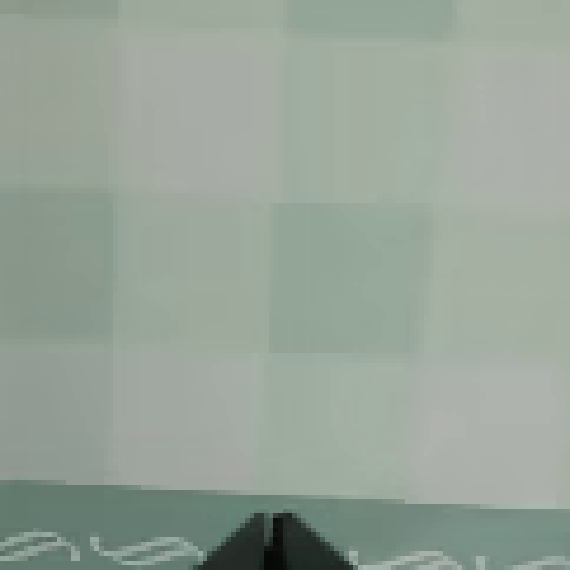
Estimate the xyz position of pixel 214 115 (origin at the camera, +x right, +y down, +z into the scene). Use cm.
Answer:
(-1.8, -4.2, 27.2)

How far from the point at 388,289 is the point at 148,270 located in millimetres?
63

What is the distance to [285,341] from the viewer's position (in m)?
0.29

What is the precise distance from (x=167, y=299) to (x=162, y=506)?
2.36 inches

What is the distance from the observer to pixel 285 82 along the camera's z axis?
271 mm

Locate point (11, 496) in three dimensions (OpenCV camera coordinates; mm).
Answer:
(-76, 59, 296)

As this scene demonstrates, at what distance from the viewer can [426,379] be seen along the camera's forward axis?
290mm

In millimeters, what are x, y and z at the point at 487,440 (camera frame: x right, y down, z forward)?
(55, 43, 295)

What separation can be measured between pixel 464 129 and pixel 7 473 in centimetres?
15.3

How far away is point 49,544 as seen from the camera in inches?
11.80

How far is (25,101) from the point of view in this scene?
270 mm

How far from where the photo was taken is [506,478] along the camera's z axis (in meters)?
0.30

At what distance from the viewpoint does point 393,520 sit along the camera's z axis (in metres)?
0.30

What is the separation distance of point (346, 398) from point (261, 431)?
25 millimetres

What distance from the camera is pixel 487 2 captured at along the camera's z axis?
0.878 ft

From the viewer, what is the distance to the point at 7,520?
298 millimetres

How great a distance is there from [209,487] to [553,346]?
101 millimetres

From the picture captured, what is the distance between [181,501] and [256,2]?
0.442ft
